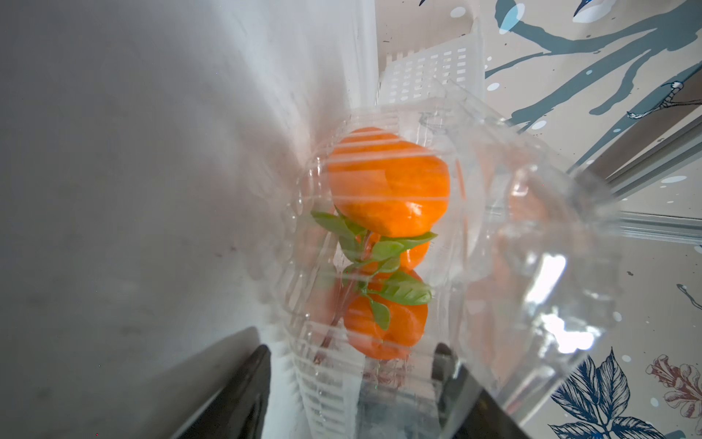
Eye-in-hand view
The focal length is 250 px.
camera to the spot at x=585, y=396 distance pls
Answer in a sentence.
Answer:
The spot at x=585, y=396 lies at roughly 44.7 centimetres from the camera.
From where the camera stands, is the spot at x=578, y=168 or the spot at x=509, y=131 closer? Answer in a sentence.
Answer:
The spot at x=578, y=168 and the spot at x=509, y=131 differ in depth, and the closer of them is the spot at x=509, y=131.
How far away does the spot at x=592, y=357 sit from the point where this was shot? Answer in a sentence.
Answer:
The camera is separated from the spot at x=592, y=357 by 46.9 centimetres.
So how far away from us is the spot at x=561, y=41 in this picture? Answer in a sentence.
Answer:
The camera's distance to the spot at x=561, y=41 comes out to 29.0 centimetres.
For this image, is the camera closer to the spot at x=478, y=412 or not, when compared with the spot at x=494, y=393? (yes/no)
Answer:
yes
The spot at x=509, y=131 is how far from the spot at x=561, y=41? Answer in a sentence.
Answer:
The straight-line distance between the spot at x=561, y=41 and the spot at x=509, y=131 is 11.5 centimetres.
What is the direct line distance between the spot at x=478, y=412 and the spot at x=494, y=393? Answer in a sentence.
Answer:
The distance from the spot at x=478, y=412 to the spot at x=494, y=393 is 24.8 centimetres.
